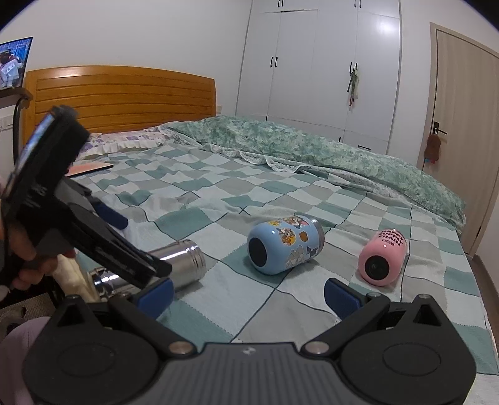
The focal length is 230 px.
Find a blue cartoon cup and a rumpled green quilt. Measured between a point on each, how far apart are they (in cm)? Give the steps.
Blue cartoon cup: at (285, 245), depth ≈ 33.5 cm
Rumpled green quilt: at (327, 150), depth ≈ 102.4 cm
Offset across the image ≈ 50.3 cm
Depth offset = 102.4 - 33.5 = 68.9 cm
Straight-line distance = √(offset across the image² + depth offset²) = √(50.3² + 68.9²) = 85.3 cm
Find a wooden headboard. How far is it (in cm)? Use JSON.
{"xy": [122, 97], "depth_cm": 132.9}
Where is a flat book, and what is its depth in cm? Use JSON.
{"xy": [90, 168], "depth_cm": 78.0}
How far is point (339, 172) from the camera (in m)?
0.93
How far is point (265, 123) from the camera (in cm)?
136.9
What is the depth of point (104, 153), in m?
1.01
